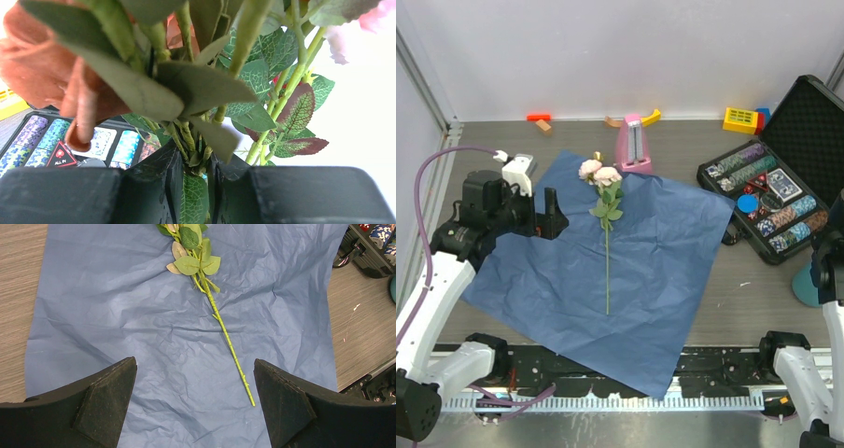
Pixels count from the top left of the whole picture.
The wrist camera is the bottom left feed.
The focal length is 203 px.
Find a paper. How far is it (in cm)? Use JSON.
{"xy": [117, 308], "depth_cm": 32.3}
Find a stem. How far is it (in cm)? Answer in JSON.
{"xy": [218, 316], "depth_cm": 35.9}
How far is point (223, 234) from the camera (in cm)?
36.3
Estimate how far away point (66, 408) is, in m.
0.070
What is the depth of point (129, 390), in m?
0.135
